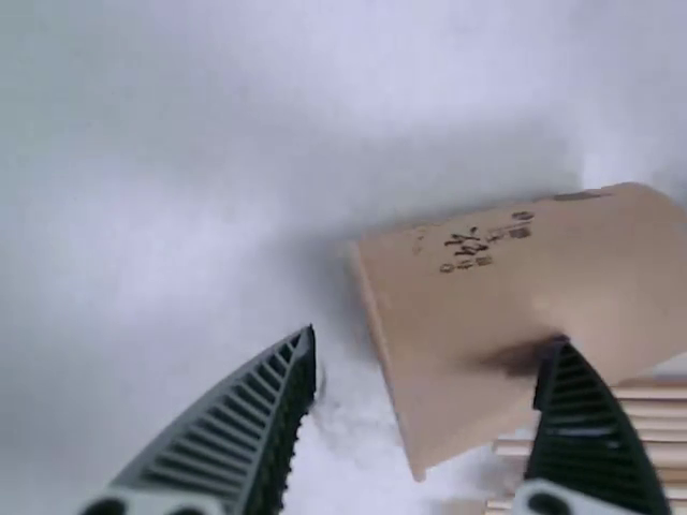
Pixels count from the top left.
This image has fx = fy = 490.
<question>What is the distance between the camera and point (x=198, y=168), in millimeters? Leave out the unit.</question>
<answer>152</answer>
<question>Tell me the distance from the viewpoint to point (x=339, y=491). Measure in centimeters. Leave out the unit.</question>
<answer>20.4</answer>
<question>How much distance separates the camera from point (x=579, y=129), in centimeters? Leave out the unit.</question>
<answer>15.0</answer>
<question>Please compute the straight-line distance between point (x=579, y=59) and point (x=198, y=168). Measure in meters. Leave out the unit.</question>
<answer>0.118</answer>
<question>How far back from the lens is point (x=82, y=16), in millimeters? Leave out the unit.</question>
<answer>139</answer>
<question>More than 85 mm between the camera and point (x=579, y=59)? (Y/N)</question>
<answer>Y</answer>
